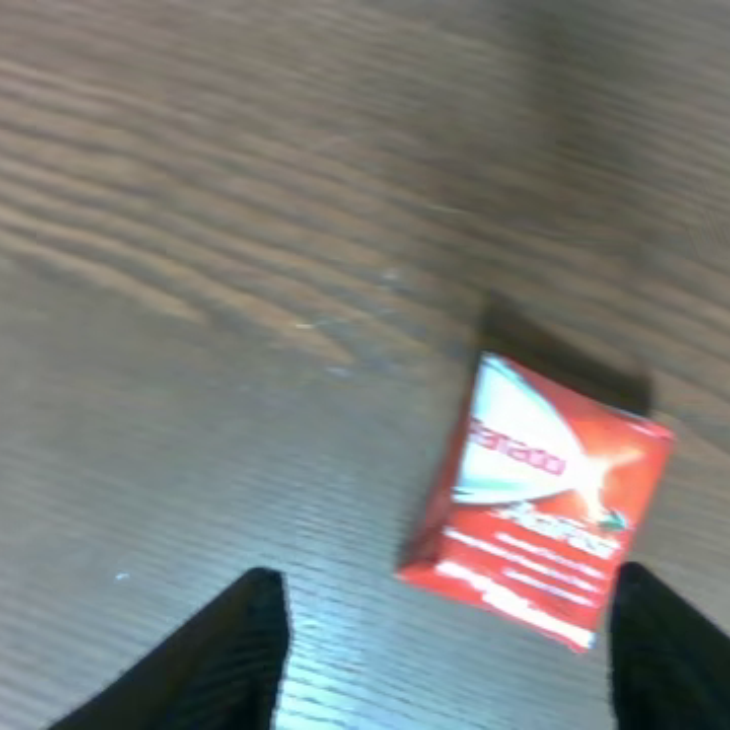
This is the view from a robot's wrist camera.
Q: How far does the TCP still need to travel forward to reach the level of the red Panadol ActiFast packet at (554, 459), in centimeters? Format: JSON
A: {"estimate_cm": 11}
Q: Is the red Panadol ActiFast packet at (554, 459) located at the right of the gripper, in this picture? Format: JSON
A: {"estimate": true}
